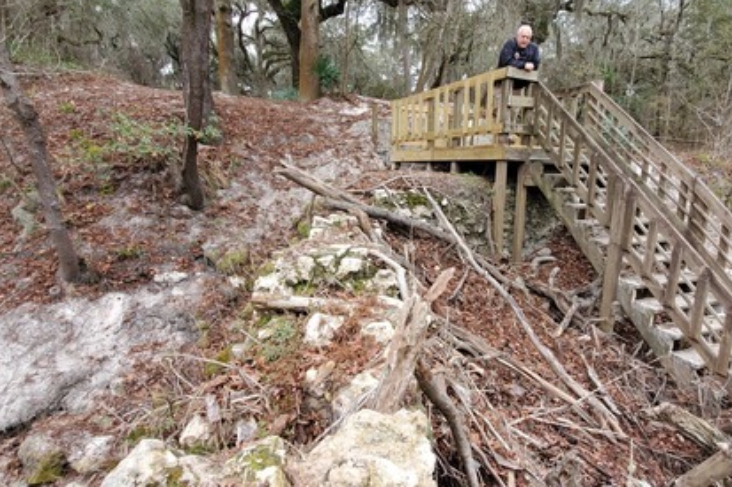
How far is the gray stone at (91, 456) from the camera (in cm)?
287.3
